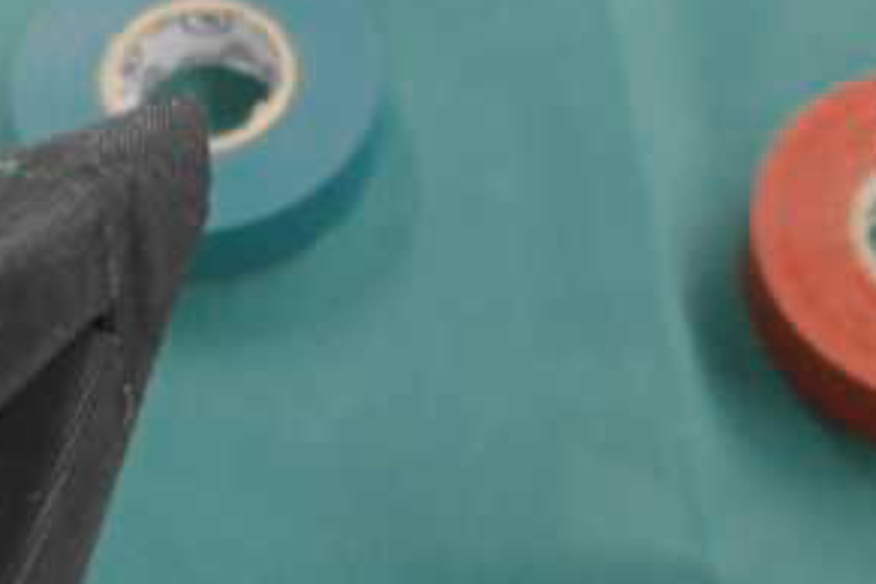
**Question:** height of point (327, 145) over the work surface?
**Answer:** 18 millimetres.

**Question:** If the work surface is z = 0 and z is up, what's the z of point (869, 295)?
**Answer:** 17 millimetres.

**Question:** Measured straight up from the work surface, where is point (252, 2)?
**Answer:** 17 millimetres.

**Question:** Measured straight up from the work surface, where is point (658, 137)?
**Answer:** 0 millimetres.

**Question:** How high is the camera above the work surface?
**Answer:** 322 millimetres.

